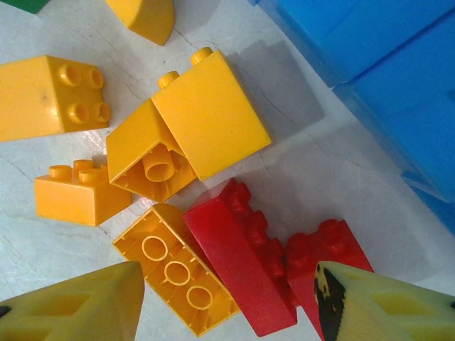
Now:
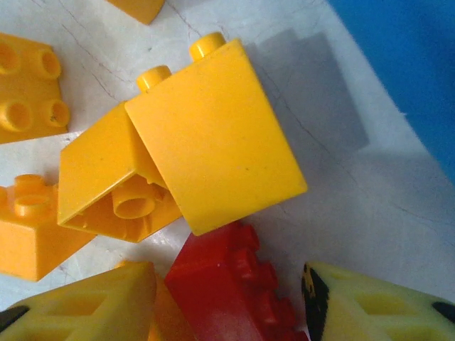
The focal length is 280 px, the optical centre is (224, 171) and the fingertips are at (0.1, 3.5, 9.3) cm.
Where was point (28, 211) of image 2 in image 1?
[87, 177]
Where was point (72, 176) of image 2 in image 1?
[115, 150]
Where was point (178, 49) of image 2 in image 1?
[184, 60]
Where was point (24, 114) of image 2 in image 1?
[84, 112]
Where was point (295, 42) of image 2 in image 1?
[264, 49]
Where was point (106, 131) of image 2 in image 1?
[138, 117]
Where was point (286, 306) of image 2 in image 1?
[276, 244]
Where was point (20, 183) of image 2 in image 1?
[77, 164]
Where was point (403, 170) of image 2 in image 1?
[352, 135]
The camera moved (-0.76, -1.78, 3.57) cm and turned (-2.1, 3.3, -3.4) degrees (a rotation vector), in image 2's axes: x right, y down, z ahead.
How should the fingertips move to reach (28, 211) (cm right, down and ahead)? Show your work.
Match in image 1: (87, 177)
Lens distortion: small
Without the rotation = (87, 177) rotated by (2.1, -3.3, 3.4) degrees = (67, 158)
Disparity in y = 158 - 211 = -53 px
Pixels from centre = 158 - 171 = -13 px
Depth = (focal length · move down - pixels from centre · move ahead) / disparity = (280 · (-1.78) - (-13) · 3.57) / (-53) = (-498.4 - (-46.41)) / (-53) = -451.99 / (-53) = 8.5 cm
Right of the camera = (x - centre x) · depth / focal length = (28 - 224) · 8.5 / 280 = -6.0 cm
Down from the camera = (y - centre y) · depth / focal length = (211 - 171) · 8.5 / 280 = 1.2 cm
From the fingertips = (right, down, depth) - fingertips = (-6.0, 1.2, 8.5) - (0.1, 3.5, 9.3) = (-6.1, -2.3, -0.8) cm
Between the fingers? no
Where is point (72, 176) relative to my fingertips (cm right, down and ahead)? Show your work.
Match in image 1: (115, 150)
Lens distortion: small
Without the rotation = (115, 150) rotated by (2.1, -3.3, 3.4) degrees = (97, 132)
Disparity in y = 132 - 176 = -44 px
Pixels from centre = 132 - 171 = -39 px
Depth = (focal length · move down - pixels from centre · move ahead) / disparity = (280 · (-1.78) - (-39) · 3.57) / (-44) = (-498.4 - (-139.23)) / (-44) = -359.17 / (-44) = 8.2 cm
Right of the camera = (x - centre x) · depth / focal length = (72 - 224) · 8.2 / 280 = -4.5 cm
Down from the camera = (y - centre y) · depth / focal length = (176 - 171) · 8.2 / 280 = 0.1 cm
From the fingertips = (right, down, depth) - fingertips = (-4.5, 0.1, 8.2) - (0.1, 3.5, 9.3) = (-4.6, -3.4, -1.1) cm
Between the fingers? no
